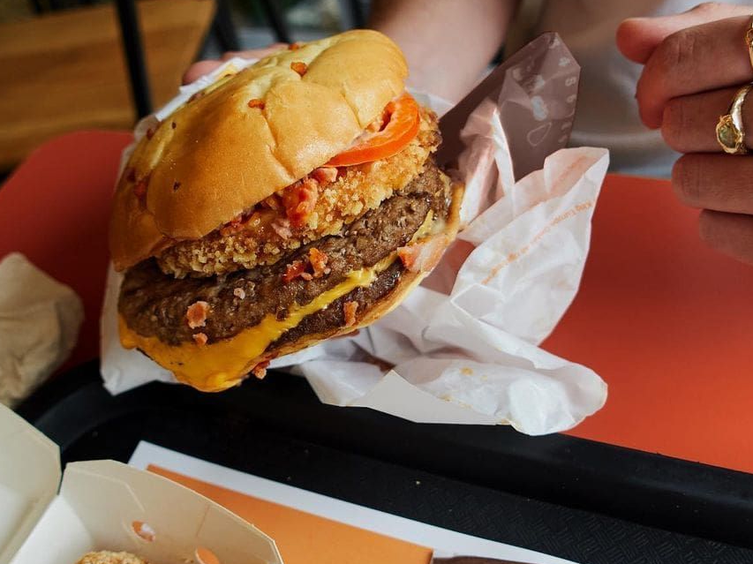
[request] What is the distance between the camera and the melted cheddar cheese at <240, 346>? Answer in a sentence.
[reply] Seen from the camera, the melted cheddar cheese at <240, 346> lies at a depth of 36.0 cm.
[request] How far is the white paper wrapper at <465, 289> from me, looking through this camera? Answer in a sentence.
[reply] The camera depth at the white paper wrapper at <465, 289> is 37.6 cm.
[request] The beef patty at <267, 282> is how far from the camera? Answer in a sentence.
[reply] The distance between the camera and the beef patty at <267, 282> comes out to 36.2 cm.
[request] Is it more than 70 cm from the camera to the burger at <278, 209>?
[reply] nope
[request] Tell me the distance from the camera to the bottom bun at <293, 332>. Answer in a sentence.
[reply] In camera coordinates, the bottom bun at <293, 332> has a depth of 36.1 cm.
[request] Estimate the camera's range to the spot at pixel <345, 61>. Answer in a sentence.
[reply] The spot at pixel <345, 61> sits 37.3 cm from the camera.
[request] Give me the depth of the spot at pixel <253, 118>. Answer in a sentence.
[reply] The photo places the spot at pixel <253, 118> at a depth of 35.4 cm.
